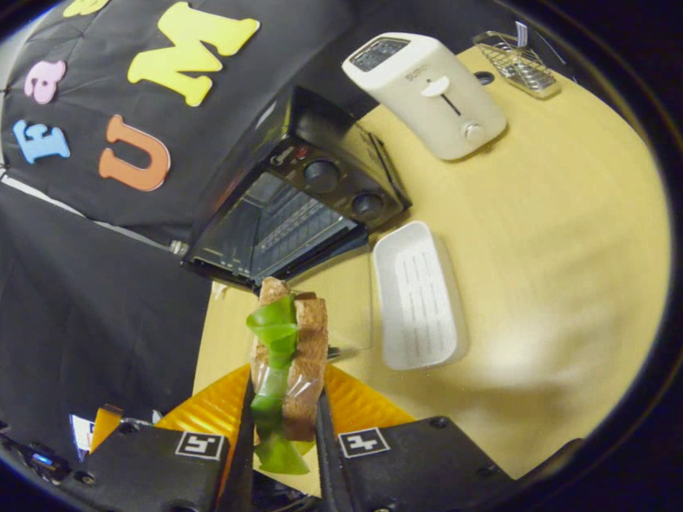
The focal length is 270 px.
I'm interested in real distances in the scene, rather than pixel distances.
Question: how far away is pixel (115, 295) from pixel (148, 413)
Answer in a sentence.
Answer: The real-world distance between pixel (148, 413) and pixel (115, 295) is approximately 68.2cm.

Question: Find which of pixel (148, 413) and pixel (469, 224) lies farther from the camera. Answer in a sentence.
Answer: Comparing how far pixel (148, 413) and pixel (469, 224) are from the camera, the farther is pixel (148, 413).

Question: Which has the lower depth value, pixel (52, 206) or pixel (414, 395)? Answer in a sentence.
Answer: In the depth comparison of pixel (52, 206) and pixel (414, 395), the closer one is pixel (414, 395).

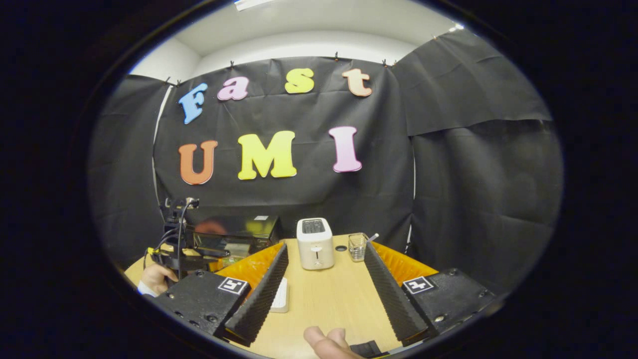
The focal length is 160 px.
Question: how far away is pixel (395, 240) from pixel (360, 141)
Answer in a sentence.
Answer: The real-world distance between pixel (360, 141) and pixel (395, 240) is approximately 75.5cm.

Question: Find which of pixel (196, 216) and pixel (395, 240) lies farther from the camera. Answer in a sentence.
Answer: Comparing how far pixel (196, 216) and pixel (395, 240) are from the camera, the farther is pixel (395, 240).

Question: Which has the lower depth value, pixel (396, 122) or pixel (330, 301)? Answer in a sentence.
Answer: In the depth comparison of pixel (396, 122) and pixel (330, 301), the closer one is pixel (330, 301).

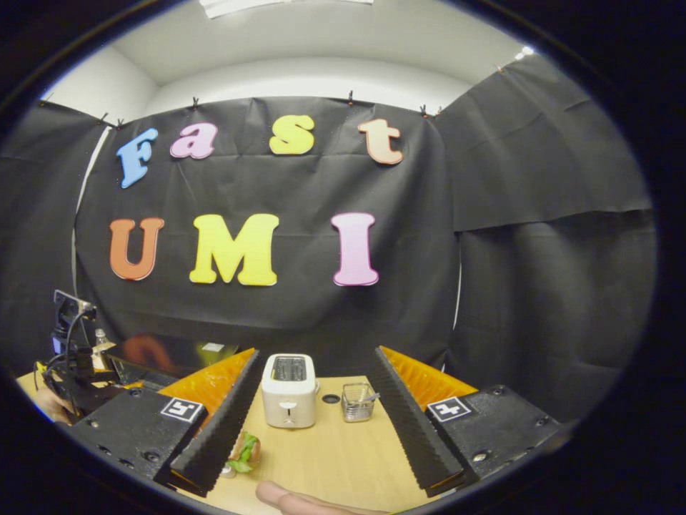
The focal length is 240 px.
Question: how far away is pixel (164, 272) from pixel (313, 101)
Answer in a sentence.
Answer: The real-world distance between pixel (313, 101) and pixel (164, 272) is approximately 112.3cm.

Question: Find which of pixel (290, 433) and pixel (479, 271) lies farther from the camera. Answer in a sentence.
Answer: Comparing how far pixel (290, 433) and pixel (479, 271) are from the camera, the farther is pixel (479, 271).

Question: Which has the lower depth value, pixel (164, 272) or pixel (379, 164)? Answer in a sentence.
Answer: In the depth comparison of pixel (164, 272) and pixel (379, 164), the closer one is pixel (164, 272).

